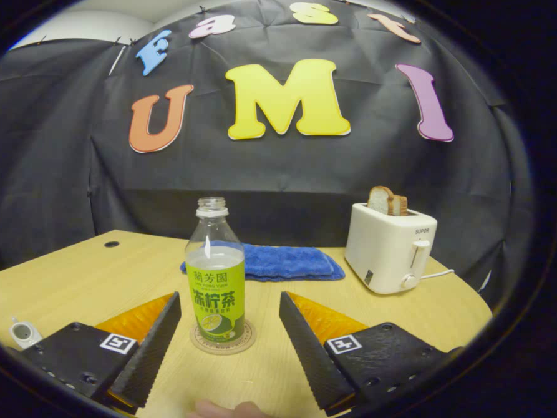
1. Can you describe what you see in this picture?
Between my gripper's two fingers, a bottle with a green label stands on a wooden table, with a blue towel and a white toaster holding bread behind it and colorful letters on a black backdrop.
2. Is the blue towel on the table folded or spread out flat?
Folded
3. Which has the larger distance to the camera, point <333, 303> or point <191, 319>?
point <333, 303>
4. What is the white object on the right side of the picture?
It is a toaster with bread sticking out of the top.
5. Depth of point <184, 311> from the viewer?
25.9 cm
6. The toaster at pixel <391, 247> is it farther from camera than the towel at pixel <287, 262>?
no
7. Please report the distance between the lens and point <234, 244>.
18.4 cm
